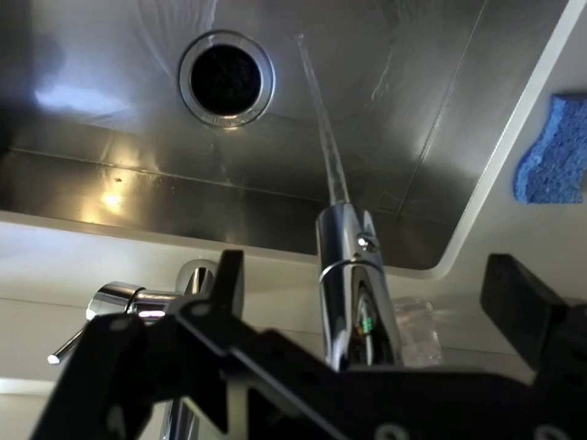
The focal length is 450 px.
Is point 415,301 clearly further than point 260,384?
Yes

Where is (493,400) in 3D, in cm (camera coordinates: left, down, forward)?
(-3.9, 3.5, 8.9)

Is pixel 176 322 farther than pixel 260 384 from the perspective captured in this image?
Yes

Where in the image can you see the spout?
(348,245)

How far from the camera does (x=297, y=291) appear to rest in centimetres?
51.4

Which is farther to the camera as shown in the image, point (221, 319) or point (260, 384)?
point (221, 319)

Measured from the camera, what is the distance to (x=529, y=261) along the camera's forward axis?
1.754 ft

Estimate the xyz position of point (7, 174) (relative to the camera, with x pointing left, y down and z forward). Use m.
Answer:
(0.335, -0.053, 0.513)

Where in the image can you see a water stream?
(331, 165)

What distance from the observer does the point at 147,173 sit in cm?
59.8

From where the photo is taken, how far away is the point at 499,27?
523 millimetres

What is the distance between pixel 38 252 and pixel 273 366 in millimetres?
445

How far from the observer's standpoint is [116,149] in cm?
58.0

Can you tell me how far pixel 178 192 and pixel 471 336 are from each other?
0.423m

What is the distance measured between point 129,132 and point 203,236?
18.2 cm

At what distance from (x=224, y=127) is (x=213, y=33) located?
115 millimetres

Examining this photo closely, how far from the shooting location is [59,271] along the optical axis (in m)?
0.464

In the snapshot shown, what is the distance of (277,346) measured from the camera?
9.4 cm

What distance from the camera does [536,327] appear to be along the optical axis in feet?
0.430

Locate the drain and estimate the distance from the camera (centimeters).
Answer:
(226, 79), 56.0 centimeters
